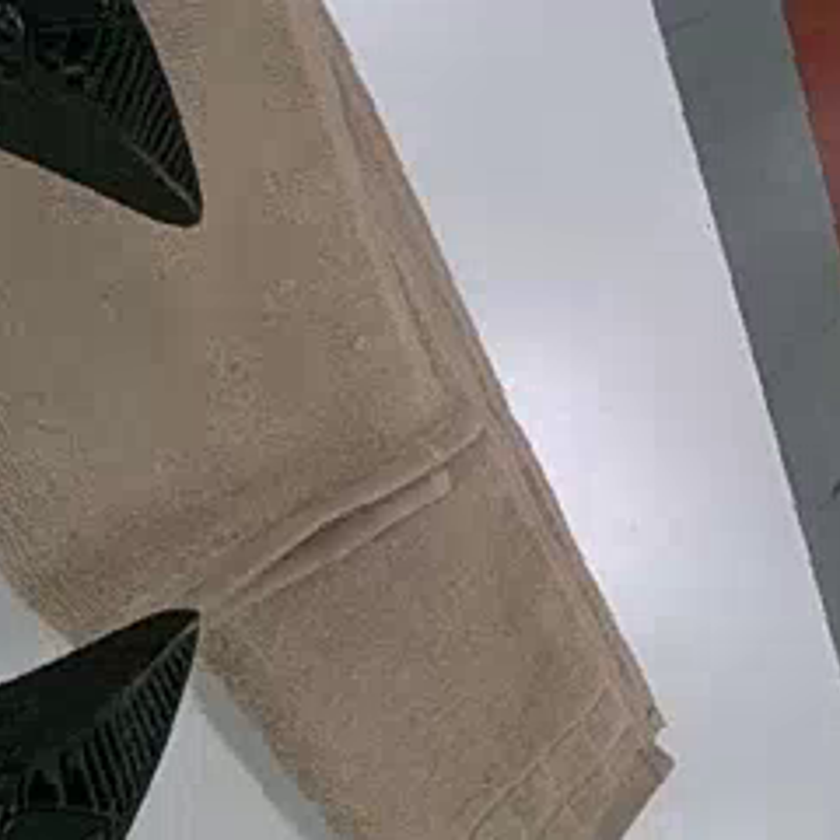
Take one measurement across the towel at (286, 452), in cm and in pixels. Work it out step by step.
Physical size ≈ 20.1 cm
Endpoints: (10, 583), (485, 359)
Size in pixels = √((485 − 10)² + (583 − 359)²) = 525 px
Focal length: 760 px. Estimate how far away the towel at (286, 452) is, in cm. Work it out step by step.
Distance from the camera = focal length × physical size ÷ size in pixels = 760 × 20.1 ÷ 525 = 29.1 cm
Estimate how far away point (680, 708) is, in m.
0.45
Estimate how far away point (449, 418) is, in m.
0.33
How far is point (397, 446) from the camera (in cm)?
30.9
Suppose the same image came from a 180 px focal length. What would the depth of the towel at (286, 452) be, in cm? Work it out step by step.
Distance from the camera = focal length × physical size ÷ size in pixels = 180 × 20.1 ÷ 525 = 6.9 cm
